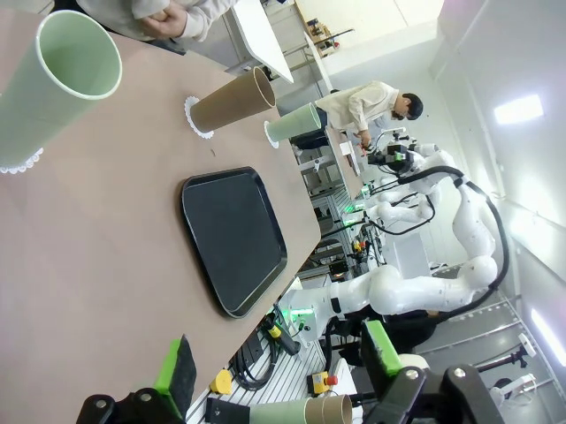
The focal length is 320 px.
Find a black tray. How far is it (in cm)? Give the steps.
Pixel: (233, 227)
Edges: (213, 174), (259, 297)
Span in the image = √((259 - 213)² + (297 - 174)²) = 131 px
Actual span ≈ 26.2 cm
Depth = focal length · actual span / span in the image = 320 · 26.2 / 131 = 64.0 cm
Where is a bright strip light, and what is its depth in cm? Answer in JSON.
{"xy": [537, 320], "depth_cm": 282.2}
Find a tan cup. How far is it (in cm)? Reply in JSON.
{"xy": [246, 96], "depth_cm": 56.2}
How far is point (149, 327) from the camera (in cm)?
36.9
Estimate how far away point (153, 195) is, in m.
0.450
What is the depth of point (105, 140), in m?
0.385
